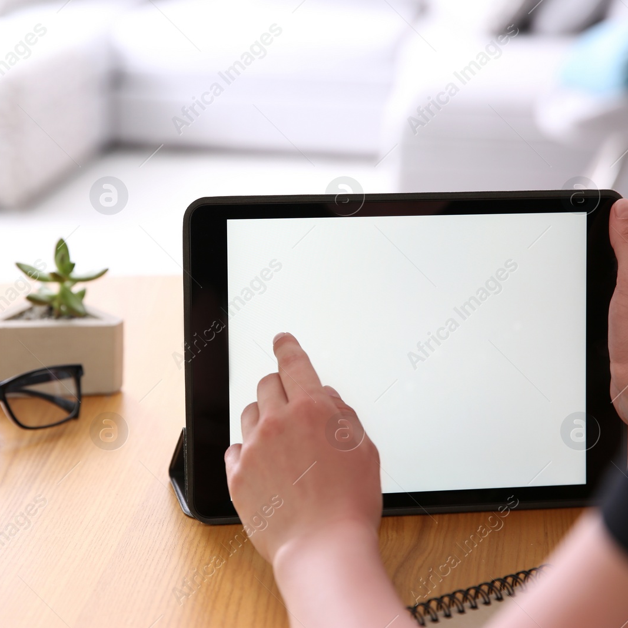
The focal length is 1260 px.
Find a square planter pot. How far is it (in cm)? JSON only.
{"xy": [54, 348], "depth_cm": 86.7}
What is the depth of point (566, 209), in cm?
71.2
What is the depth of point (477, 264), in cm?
71.0
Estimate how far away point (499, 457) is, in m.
0.72
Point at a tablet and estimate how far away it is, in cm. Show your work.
Pixel: (410, 337)
Opposite edges: (188, 307), (606, 364)
Apparent size = sqrt((606 - 188)^2 + (364 - 307)^2) = 422 px
Real size: about 23.8 cm
Distance = focal length * real size / apparent size = 1260 * 23.8 / 422 = 71.1 cm
